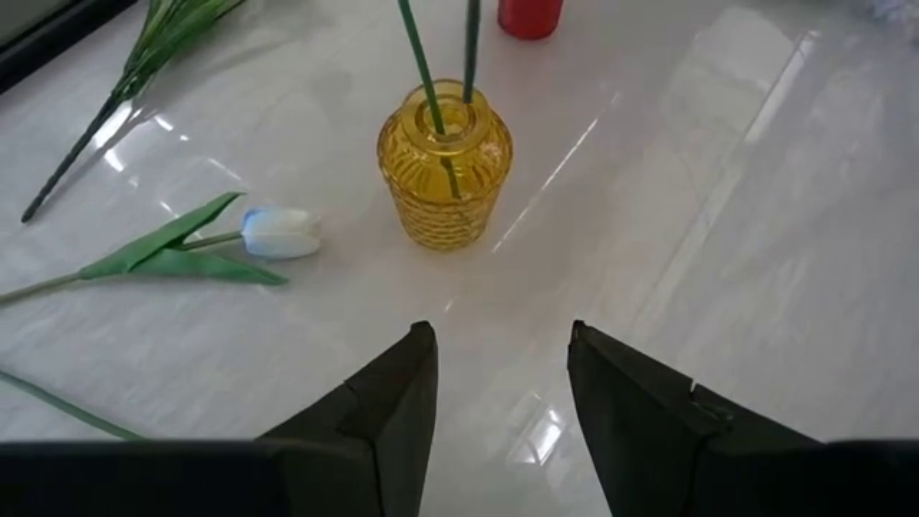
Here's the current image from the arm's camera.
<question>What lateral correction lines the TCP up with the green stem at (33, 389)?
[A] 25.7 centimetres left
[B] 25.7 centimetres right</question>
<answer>[A]</answer>
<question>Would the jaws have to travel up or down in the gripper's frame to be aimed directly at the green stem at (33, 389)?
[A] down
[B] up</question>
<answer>[A]</answer>
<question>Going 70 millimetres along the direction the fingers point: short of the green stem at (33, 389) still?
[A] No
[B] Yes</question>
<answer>[B]</answer>
